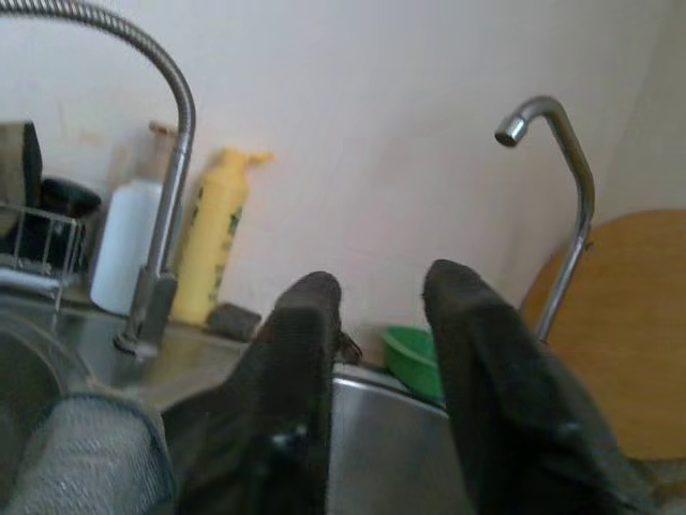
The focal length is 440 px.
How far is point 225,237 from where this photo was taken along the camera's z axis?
18.06 inches

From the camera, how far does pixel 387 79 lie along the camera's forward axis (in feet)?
1.687

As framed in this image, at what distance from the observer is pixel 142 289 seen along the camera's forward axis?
0.374 meters

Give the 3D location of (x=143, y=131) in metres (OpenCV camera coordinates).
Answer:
(-0.210, -0.127, 0.454)

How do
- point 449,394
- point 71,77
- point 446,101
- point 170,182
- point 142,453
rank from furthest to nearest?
point 446,101
point 71,77
point 170,182
point 142,453
point 449,394

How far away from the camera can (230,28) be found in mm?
458

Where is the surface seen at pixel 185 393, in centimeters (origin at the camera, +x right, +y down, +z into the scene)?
(-12.6, 11.3, 34.5)

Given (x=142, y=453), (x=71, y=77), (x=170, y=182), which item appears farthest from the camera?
(x=71, y=77)

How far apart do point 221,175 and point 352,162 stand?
15.8 cm

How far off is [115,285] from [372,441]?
302 millimetres

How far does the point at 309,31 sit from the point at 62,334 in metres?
0.390

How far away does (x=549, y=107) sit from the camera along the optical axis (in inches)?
16.08

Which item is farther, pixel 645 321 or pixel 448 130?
pixel 448 130

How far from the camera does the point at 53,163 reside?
1.433ft

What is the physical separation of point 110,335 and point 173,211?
0.416ft

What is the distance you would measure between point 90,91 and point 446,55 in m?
0.398

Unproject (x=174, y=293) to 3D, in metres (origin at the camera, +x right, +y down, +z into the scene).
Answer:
(-0.135, 0.033, 0.347)

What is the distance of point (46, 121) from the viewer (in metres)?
0.429

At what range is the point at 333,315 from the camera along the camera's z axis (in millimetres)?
83

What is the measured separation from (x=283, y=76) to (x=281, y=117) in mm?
44

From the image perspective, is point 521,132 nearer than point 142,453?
No

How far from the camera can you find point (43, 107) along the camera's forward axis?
16.77 inches

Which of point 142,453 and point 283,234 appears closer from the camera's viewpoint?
point 142,453
